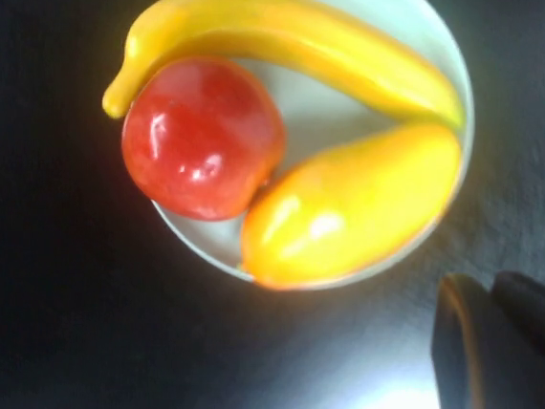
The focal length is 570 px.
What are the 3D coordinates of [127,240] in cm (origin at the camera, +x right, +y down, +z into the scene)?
(-8.4, 2.1, 33.3)

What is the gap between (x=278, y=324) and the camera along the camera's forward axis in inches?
13.13

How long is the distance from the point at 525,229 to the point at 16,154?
300mm

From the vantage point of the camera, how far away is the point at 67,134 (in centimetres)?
33.5

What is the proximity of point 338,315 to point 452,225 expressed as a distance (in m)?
0.086

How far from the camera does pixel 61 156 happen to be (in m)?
0.335

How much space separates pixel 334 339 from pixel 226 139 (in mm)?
144

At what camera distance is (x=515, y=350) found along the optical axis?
0.086 metres

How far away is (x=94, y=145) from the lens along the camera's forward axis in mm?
336

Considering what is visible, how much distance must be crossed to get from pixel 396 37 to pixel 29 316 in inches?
10.28

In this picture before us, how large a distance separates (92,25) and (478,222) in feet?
0.837

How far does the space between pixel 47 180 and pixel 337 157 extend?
0.170 metres

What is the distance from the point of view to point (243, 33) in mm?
297

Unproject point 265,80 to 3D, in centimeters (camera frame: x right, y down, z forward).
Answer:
(-0.4, -7.1, 32.8)

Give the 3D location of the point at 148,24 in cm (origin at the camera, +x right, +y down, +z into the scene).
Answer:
(-6.0, -8.7, 27.9)

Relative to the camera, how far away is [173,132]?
252mm

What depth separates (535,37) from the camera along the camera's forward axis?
0.348 metres

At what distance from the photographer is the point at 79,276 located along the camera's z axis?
0.330 m
